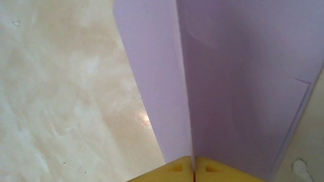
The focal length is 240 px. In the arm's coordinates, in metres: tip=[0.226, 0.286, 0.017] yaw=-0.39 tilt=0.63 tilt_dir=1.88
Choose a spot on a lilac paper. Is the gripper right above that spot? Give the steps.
Lilac paper: at (251, 42)
Spot straight below the gripper: (199, 164)
Offset right in the image ≈ 0.022 m
Offset up in the image ≈ 0.049 m
Image right, in the arm's axes = (cos(yaw), sin(yaw)) = (cos(-0.39), sin(-0.39)) = (0.925, -0.380)
Image up, in the arm's axes = (-sin(yaw), cos(yaw)) = (0.380, 0.925)
Move = offset right × image right + offset up × image up = 0.022 × (0.925, -0.380) + 0.049 × (0.380, 0.925) = (0.039, 0.037) m
Target = tip + move = (0.226, 0.286) + (0.039, 0.037) = (0.265, 0.323) m
Length of the move = √(0.039² + 0.037²) = 0.054 m
Lined up (within 0.02 m)? 0.054 ≥ 0.02, so no
